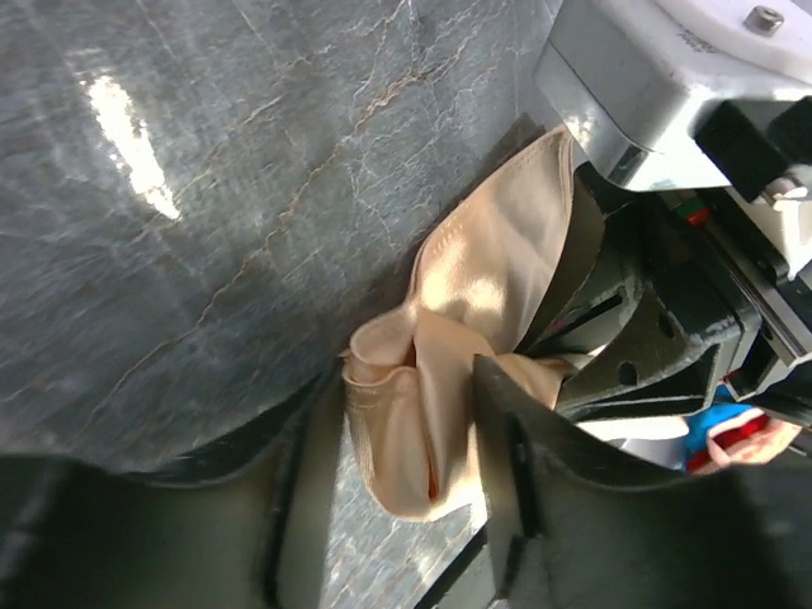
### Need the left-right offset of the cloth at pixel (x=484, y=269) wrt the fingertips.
The lateral shift required before the jaws line up with the cloth at pixel (x=484, y=269) is 2.6 cm to the right.

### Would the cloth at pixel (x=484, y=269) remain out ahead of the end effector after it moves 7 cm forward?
no

